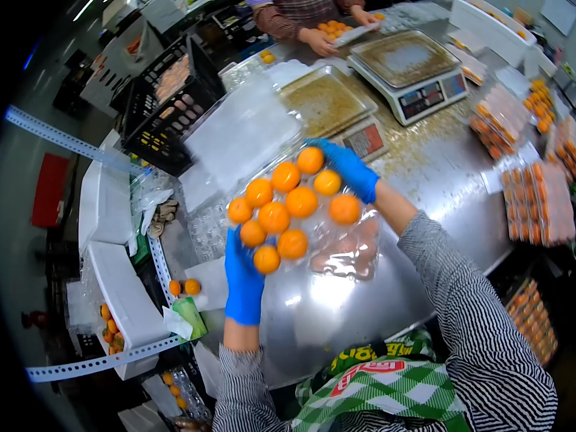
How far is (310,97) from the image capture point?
566 mm

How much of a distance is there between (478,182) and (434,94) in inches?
12.26

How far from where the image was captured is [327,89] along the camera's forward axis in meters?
0.555

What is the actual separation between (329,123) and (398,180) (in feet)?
0.800

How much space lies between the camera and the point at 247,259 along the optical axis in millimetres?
391

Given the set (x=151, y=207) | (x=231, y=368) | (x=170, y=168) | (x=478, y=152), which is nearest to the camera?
(x=231, y=368)

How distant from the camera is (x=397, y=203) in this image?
0.310 m

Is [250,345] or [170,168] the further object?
[170,168]

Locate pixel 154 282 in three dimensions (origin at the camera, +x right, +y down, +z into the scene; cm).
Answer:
(-50.7, 23.7, 68.7)

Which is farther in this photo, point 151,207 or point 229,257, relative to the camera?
point 151,207

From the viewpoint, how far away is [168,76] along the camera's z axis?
0.662m

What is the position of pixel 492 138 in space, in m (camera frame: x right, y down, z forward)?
(0.578, -0.236, 0.402)

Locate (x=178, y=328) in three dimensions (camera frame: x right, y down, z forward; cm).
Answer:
(-36.9, 35.3, 58.1)

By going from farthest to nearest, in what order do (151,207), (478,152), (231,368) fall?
1. (151,207)
2. (478,152)
3. (231,368)

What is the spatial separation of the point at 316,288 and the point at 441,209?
1.338ft

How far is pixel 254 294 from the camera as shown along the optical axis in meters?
0.353

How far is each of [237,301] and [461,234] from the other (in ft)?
1.901

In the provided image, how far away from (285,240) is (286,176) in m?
0.109

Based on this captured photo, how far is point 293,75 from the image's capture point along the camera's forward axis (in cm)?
71.4

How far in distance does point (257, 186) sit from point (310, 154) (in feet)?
0.358

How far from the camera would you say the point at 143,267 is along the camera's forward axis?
0.705 meters

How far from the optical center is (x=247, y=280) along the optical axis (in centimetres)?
35.2

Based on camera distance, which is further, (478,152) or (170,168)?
(170,168)
